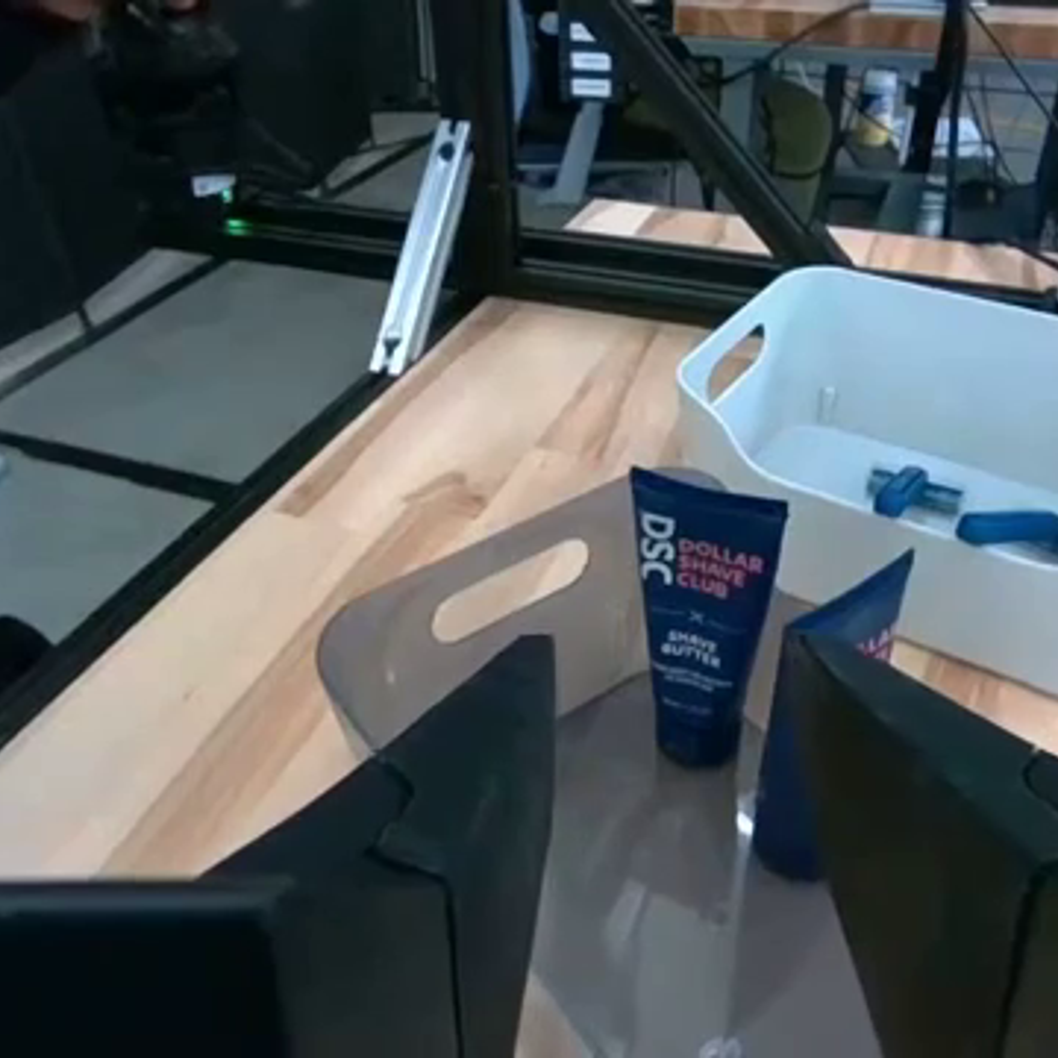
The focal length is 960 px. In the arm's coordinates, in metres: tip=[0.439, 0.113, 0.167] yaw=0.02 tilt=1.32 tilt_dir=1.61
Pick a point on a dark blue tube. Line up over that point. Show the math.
Dark blue tube: at (706, 530)
Going straight down, the gripper lands: below the image
Offset right in the image ≈ 0.015 m
Offset up in the image ≈ 0.137 m
Image right, in the arm's axes = (cos(yaw), sin(yaw)) = (cos(0.02), sin(0.02)) = (1.000, 0.020)
Image up, in the arm's axes = (-sin(yaw), cos(yaw)) = (-0.020, 1.000)
Move = offset right × image right + offset up × image up = 0.015 × (1.000, 0.020) + 0.137 × (-0.020, 1.000) = (0.012, 0.137) m
New position = tip + move = (0.439, 0.113) + (0.012, 0.137) = (0.451, 0.250) m
Length of the move = √(0.012² + 0.137²) = 0.138 m
Lined up before moving (within 0.02 m)? 0.138 ≥ 0.02, so no
